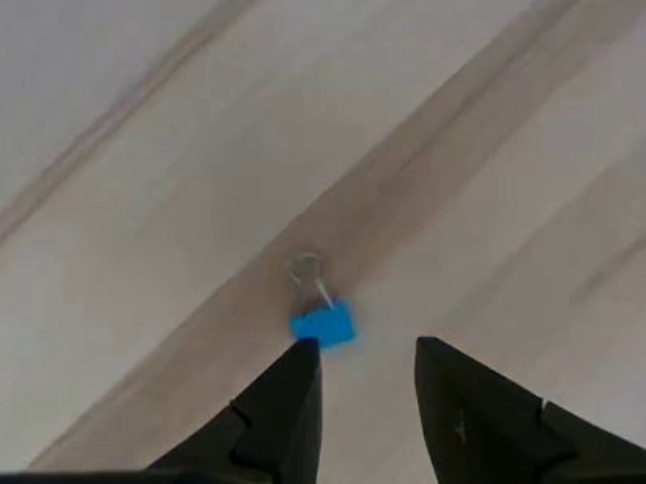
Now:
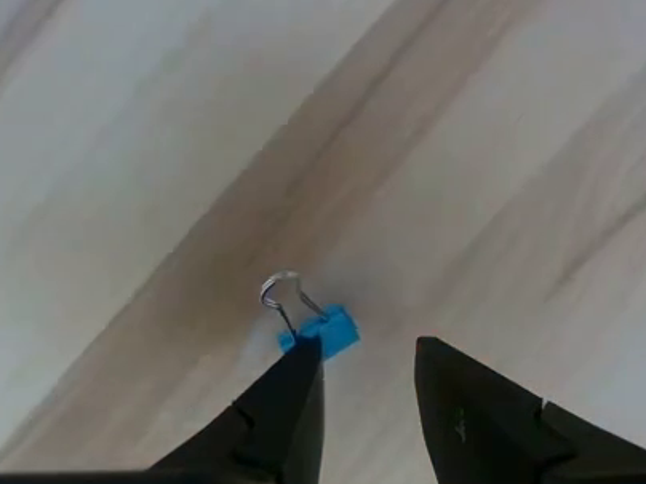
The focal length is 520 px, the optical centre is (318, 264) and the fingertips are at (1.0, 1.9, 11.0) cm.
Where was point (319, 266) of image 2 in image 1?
[378, 270]
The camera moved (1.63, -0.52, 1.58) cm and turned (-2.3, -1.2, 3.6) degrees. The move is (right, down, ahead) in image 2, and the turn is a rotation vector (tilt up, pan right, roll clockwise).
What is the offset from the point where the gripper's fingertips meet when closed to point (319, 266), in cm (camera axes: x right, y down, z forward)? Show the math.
In image 1: (378, 270)
Lens distortion: small
Corrected for the turn = (378, 270) rotated by (2.3, 1.2, -3.6) degrees = (389, 245)
Shift in x = 389 - 319 = 70 px
Pixels from centre = 389 - 318 = 71 px
Depth = (focal length · move right - pixels from centre · move ahead) / shift = (520 · 1.63 - 71 · 1.58) / 70 = (847.6 - 112.18) / 70 = 735.42 / 70 = 10.5 cm
Right of the camera = (x - centre x) · depth / focal length = (319 - 318) · 10.5 / 520 = 0.0 cm
Down from the camera = (y - centre y) · depth / focal length = (266 - 264) · 10.5 / 520 = 0.0 cm
From the fingertips = (right, down, depth) - fingertips = (0.0, 0.0, 10.5) - (1.0, 1.9, 11.0) = (-1.0, -1.9, -0.5) cm
Between the fingers? no
